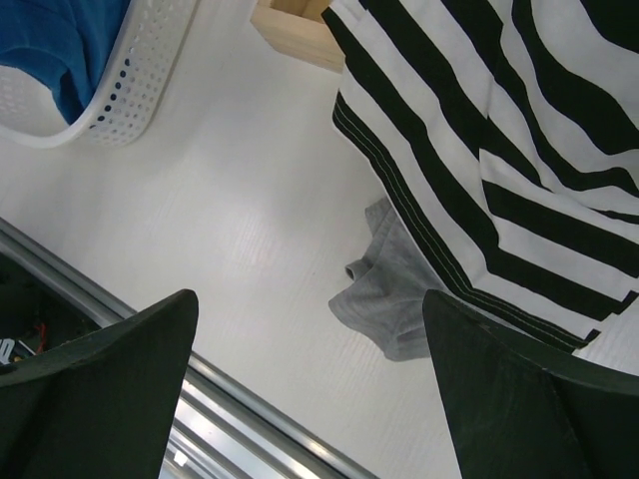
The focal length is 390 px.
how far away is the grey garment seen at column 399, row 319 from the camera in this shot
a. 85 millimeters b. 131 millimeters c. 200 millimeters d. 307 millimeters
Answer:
d. 307 millimeters
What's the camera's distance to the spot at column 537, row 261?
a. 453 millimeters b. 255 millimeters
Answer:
b. 255 millimeters
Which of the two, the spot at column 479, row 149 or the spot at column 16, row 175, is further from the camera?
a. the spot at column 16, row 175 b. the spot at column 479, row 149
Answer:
a. the spot at column 16, row 175
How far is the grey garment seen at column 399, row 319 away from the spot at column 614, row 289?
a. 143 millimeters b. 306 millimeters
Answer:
a. 143 millimeters
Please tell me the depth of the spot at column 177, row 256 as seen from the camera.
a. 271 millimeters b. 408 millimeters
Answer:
b. 408 millimeters
